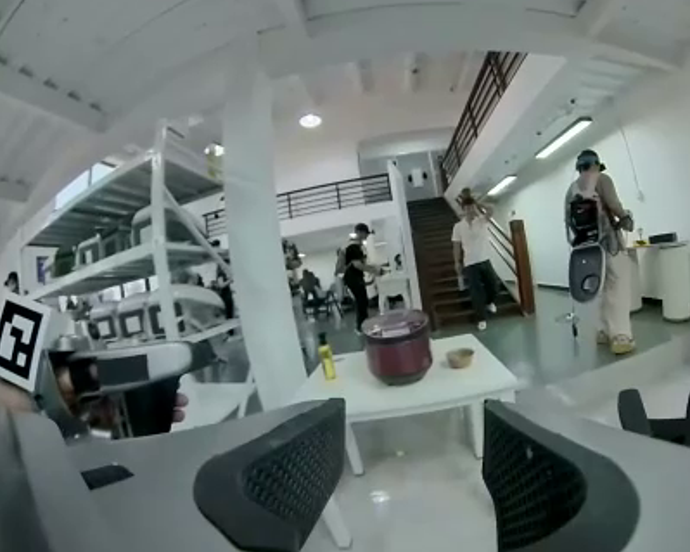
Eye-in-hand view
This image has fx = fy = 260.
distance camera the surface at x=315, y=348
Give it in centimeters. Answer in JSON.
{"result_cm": 363.7}
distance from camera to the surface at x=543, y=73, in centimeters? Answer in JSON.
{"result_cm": 156.4}
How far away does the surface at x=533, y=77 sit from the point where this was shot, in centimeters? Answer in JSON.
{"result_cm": 172.8}
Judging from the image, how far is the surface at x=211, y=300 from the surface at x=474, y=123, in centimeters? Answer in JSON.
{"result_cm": 475.1}
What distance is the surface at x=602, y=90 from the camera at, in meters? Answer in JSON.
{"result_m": 1.644}
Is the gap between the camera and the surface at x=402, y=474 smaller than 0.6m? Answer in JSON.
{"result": false}
